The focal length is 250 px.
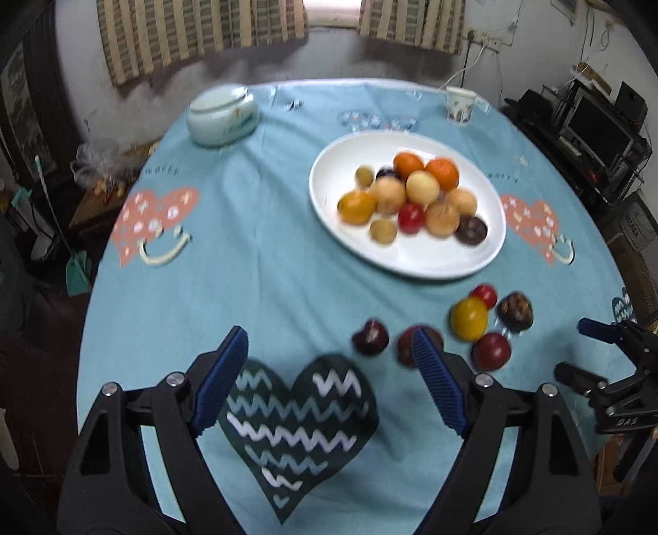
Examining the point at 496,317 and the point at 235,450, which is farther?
the point at 496,317

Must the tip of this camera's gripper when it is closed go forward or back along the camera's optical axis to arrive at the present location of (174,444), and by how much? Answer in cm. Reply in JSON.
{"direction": "back", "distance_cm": 8.8}

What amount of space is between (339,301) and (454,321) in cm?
11.1

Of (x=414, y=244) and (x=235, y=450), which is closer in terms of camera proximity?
(x=235, y=450)

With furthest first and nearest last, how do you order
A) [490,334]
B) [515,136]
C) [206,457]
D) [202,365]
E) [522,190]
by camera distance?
[515,136], [522,190], [490,334], [206,457], [202,365]

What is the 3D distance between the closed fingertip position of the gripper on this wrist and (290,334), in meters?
0.10

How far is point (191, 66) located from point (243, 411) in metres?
1.22

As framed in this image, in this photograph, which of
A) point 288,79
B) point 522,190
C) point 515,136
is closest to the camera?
point 522,190

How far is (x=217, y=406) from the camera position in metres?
0.07

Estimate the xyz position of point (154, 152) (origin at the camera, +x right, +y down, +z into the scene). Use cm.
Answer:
(-33.3, -20.7, 36.5)

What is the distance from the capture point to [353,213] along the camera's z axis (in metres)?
0.26

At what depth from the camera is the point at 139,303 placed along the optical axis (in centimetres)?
21.9

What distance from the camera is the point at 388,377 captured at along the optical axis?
0.650 ft

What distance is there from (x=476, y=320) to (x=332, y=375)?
0.450 feet

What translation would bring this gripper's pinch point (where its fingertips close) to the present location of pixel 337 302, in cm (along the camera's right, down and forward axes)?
(0.8, 0.4, 10.4)

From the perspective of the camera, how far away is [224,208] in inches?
11.57

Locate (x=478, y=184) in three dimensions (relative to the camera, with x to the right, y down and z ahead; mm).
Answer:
(217, -111, 307)

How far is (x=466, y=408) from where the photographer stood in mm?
62

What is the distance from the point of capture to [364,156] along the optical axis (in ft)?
1.11

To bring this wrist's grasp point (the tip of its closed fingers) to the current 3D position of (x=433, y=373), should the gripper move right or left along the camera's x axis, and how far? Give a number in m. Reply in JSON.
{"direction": "right", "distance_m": 0.043}

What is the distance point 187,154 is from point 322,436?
17.68 inches

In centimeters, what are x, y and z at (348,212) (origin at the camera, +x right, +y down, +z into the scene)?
(2.0, -5.0, 25.9)

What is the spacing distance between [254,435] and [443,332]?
0.639ft

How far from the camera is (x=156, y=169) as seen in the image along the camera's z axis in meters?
0.34

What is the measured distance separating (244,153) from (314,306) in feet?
0.90

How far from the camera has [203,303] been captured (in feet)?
0.74
